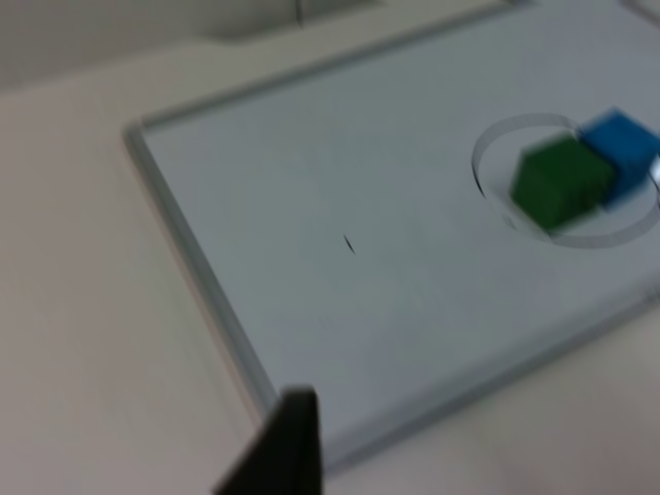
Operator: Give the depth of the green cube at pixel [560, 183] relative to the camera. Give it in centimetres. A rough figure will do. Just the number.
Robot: 47
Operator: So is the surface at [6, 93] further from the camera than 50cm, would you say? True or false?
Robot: True.
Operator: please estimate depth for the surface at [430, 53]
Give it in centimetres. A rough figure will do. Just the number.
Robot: 68
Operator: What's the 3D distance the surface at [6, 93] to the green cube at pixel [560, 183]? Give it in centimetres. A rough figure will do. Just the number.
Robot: 56
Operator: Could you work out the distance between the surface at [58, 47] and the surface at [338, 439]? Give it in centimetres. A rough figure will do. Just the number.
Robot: 52
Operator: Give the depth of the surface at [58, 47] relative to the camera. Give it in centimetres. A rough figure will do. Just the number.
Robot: 67
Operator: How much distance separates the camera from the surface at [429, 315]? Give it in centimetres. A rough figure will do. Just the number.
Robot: 46
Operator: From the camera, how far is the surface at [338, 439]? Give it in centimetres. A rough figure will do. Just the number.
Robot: 40
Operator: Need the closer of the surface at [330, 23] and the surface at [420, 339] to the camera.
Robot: surface at [420, 339]
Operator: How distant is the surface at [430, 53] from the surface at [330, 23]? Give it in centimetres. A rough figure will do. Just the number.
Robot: 13
